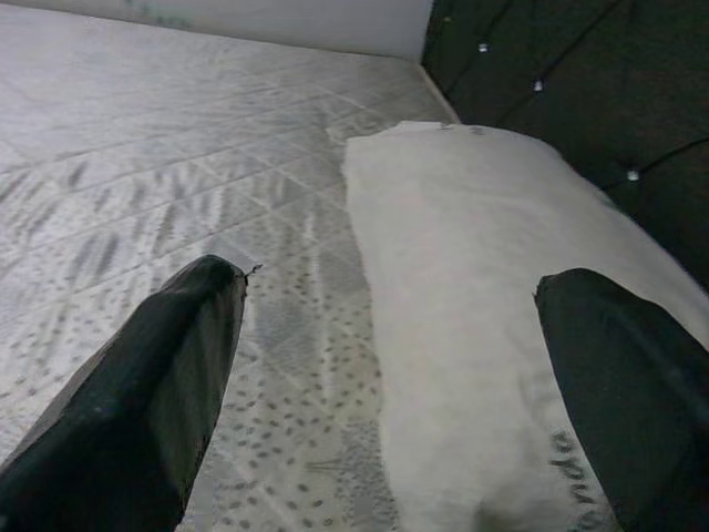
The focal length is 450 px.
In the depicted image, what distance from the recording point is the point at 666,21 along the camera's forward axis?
525 mm

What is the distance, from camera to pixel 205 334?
0.250ft

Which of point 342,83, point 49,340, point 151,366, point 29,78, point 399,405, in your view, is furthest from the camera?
point 342,83

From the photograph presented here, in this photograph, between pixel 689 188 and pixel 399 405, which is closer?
pixel 399 405

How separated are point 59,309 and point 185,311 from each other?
0.497 meters

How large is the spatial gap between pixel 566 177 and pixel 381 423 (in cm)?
37.6

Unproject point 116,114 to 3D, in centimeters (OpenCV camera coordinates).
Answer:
(-43.8, -27.3, 82.6)

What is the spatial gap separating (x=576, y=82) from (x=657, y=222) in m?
0.265

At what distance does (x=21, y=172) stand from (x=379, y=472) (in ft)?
2.115

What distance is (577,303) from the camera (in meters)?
0.087

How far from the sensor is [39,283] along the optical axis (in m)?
0.500

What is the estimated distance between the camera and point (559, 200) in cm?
49.3

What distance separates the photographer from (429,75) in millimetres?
1268

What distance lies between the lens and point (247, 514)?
35.7cm

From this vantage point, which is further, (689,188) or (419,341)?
(689,188)

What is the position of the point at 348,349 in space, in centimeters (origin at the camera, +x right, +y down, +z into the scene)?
(-0.8, 9.6, 50.2)

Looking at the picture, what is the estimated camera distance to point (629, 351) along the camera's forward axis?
72 mm

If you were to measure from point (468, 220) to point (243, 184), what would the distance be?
0.403 metres

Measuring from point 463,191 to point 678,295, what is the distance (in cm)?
22.1

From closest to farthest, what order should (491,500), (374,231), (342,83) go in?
(491,500) < (374,231) < (342,83)

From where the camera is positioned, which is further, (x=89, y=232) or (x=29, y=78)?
(x=29, y=78)

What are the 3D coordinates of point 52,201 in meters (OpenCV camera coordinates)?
(-0.411, -0.084, 0.611)

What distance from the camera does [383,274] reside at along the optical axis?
48.9 centimetres
